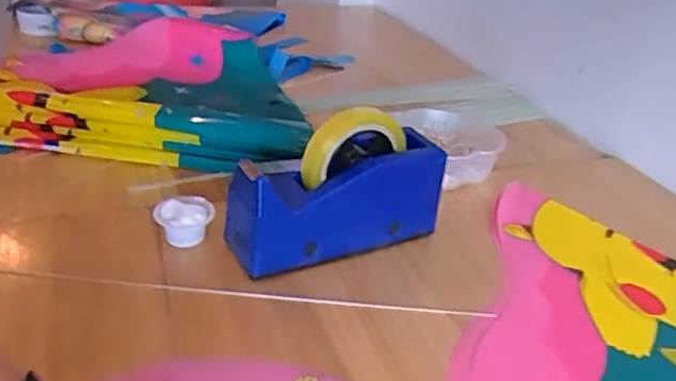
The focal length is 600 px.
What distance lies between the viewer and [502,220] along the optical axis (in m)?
0.656

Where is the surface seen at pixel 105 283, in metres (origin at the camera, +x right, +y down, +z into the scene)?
(-0.195, 0.079, 0.506)

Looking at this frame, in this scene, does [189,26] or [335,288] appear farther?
[189,26]

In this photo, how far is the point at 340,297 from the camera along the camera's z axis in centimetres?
52.3

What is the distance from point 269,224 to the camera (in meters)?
0.517

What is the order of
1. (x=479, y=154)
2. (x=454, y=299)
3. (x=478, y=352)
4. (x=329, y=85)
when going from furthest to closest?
(x=329, y=85) > (x=479, y=154) > (x=454, y=299) > (x=478, y=352)

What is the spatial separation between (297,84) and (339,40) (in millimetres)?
647

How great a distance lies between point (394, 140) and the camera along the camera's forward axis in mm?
558

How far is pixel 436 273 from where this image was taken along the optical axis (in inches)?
22.47

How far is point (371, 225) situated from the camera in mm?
559

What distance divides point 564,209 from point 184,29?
0.672m

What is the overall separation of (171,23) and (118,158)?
39.7cm

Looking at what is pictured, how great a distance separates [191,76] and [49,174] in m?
0.321

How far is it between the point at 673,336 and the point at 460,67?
812mm

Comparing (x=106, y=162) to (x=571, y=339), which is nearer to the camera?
(x=571, y=339)

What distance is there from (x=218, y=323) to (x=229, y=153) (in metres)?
0.248

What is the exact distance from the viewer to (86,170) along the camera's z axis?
68.6 centimetres

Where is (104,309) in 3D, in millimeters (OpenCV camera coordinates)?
(-189, 96, 487)

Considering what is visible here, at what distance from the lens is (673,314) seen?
554 millimetres

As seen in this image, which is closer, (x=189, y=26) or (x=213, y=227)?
(x=213, y=227)

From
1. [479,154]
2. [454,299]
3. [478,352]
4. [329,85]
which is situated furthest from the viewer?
[329,85]

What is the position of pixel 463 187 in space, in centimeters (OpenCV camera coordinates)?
(14.7, -0.4, 71.0)

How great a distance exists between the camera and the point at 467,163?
0.692 metres
